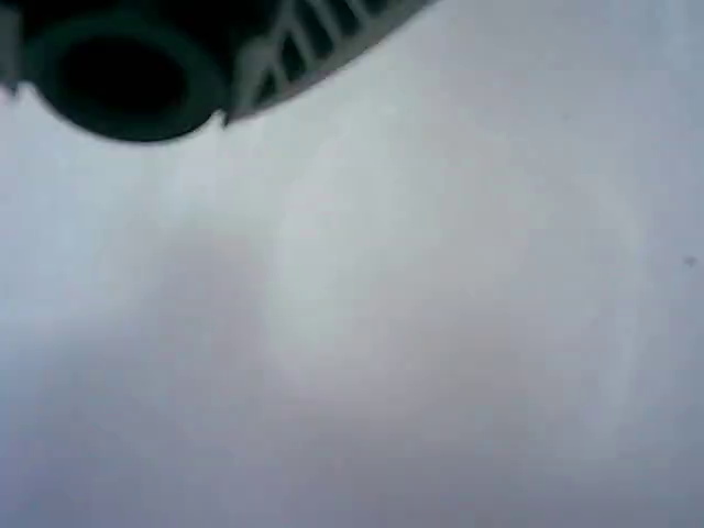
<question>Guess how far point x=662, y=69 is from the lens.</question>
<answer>about 14.8 cm</answer>
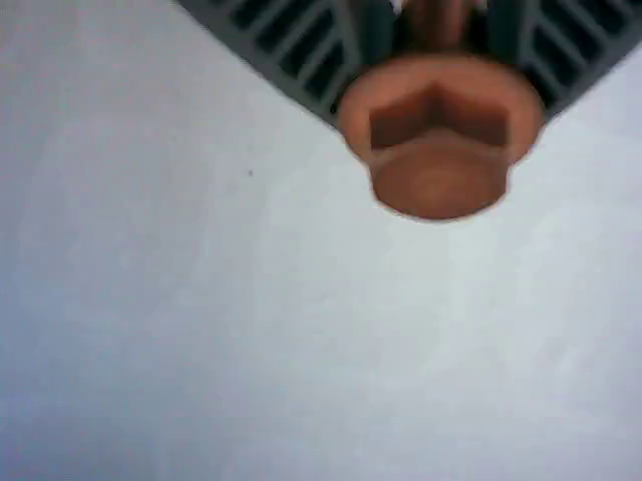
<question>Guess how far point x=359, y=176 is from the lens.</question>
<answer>about 23.5 cm</answer>
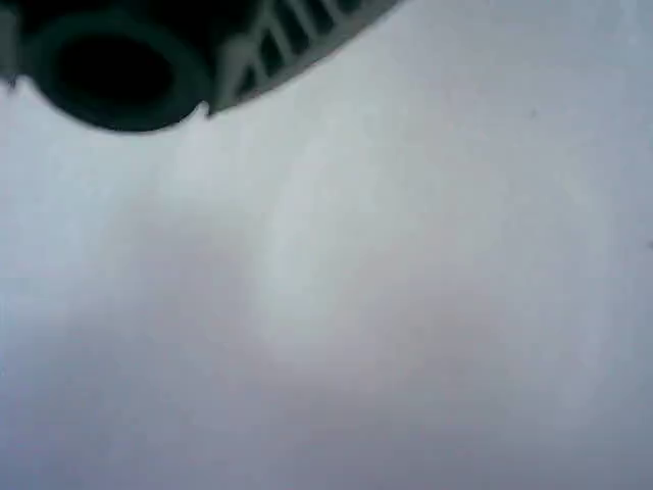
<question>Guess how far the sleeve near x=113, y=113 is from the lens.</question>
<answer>about 8.5 cm</answer>
